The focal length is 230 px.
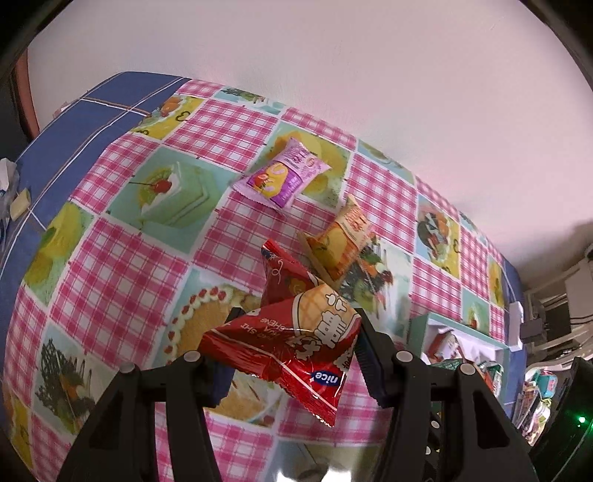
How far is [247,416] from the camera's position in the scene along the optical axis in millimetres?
153

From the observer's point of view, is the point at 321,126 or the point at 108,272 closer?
the point at 108,272

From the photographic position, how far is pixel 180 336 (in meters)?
0.164

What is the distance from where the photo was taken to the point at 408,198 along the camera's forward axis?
319 millimetres

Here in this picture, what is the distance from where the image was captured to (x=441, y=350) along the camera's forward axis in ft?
0.694

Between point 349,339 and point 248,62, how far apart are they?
1.320 ft

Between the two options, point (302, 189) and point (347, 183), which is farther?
point (347, 183)

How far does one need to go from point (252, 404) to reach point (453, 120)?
0.446 meters

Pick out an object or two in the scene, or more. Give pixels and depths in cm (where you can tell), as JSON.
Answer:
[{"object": "orange packet", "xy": [341, 241], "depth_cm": 20.7}, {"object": "blue cover", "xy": [93, 111]}, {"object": "purple packet", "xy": [284, 176], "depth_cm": 22.3}, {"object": "red snack packet", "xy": [293, 334], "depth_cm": 8.0}]

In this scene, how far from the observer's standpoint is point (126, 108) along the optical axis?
0.237 m

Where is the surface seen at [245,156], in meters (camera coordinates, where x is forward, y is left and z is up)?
(0.261, 0.062, 0.122)

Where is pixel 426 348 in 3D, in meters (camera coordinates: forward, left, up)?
(0.231, -0.161, -0.116)

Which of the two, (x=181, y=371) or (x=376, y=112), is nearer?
(x=181, y=371)

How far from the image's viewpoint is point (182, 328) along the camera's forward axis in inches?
6.58

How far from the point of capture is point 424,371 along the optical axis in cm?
6.2

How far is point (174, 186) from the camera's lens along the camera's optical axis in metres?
0.215

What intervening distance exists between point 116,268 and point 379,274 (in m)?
0.280

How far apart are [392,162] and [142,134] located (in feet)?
1.275
